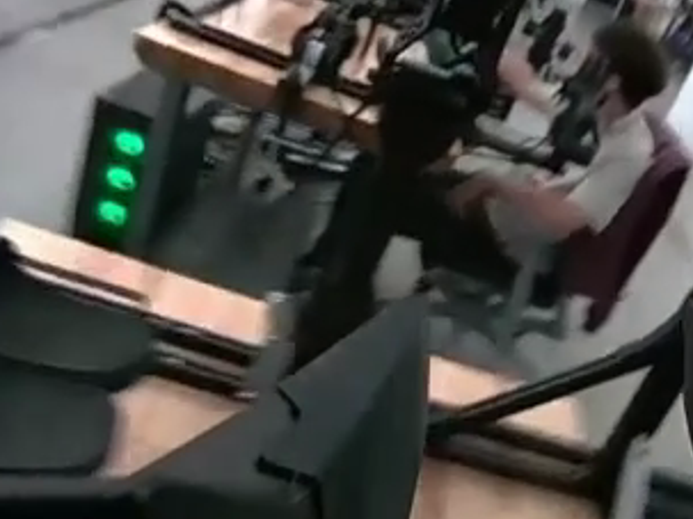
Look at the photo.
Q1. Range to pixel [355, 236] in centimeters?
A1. approx. 74cm

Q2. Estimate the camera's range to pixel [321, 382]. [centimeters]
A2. approx. 8cm

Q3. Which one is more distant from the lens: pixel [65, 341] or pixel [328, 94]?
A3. pixel [328, 94]

